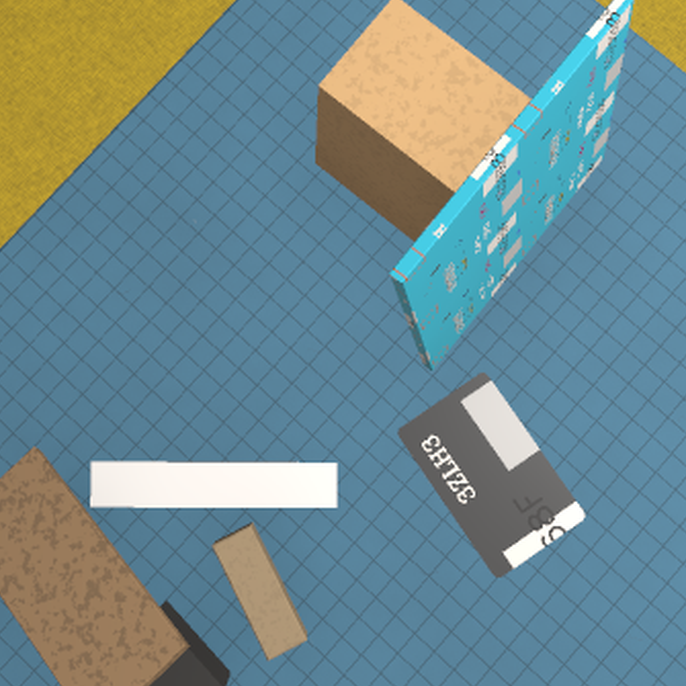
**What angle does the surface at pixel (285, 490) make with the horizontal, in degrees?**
~0°

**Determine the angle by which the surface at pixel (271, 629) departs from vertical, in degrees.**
~90°

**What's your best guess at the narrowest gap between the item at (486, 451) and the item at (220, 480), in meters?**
~0.033 m

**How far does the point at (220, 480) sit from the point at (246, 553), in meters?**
~0.041 m

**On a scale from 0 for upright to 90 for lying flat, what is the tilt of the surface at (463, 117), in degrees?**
~90°

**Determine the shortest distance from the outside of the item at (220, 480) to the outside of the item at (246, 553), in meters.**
~0.007 m

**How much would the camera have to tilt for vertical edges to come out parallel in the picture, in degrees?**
~85°

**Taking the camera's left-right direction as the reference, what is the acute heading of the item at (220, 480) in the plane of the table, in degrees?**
~0°

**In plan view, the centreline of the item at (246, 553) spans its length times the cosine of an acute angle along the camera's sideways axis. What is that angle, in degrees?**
~62°

